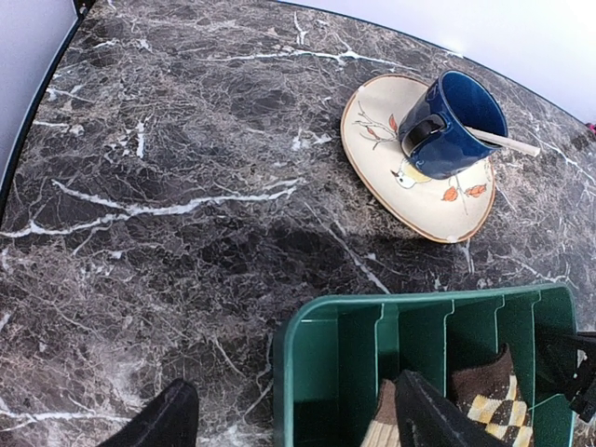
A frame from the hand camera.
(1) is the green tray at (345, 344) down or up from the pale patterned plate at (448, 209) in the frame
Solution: Down.
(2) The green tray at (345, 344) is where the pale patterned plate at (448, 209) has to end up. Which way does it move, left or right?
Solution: Left.
